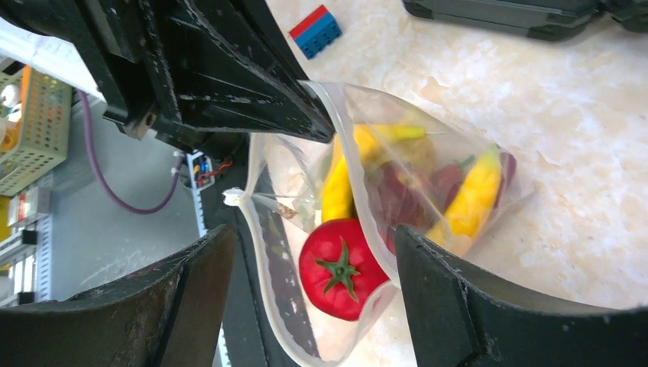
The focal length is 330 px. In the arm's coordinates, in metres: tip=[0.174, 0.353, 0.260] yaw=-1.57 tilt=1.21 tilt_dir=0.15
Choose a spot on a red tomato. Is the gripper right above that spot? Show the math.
Red tomato: pixel (343, 274)
Going straight down, the gripper lands at: (370, 255)
Offset right in the picture ≈ -0.020 m
Offset up in the picture ≈ -0.013 m
Picture right, in the arm's axes = (cos(yaw), sin(yaw)) = (cos(-1.57), sin(-1.57)) = (0.001, -1.000)
Picture up, in the arm's axes = (-sin(yaw), cos(yaw)) = (1.000, 0.001)
Move = offset right · picture right + offset up · picture up = -0.020 · (0.001, -1.000) + (-0.013) · (1.000, 0.001) = (-0.013, 0.020) m
Target = tip + move = (0.174, 0.353) + (-0.013, 0.020) = (0.161, 0.373) m
Length of the move = √((-0.013)² + 0.020²) = 0.024 m
Lined up (within 0.02 m)? 0.024 ≥ 0.02, so no
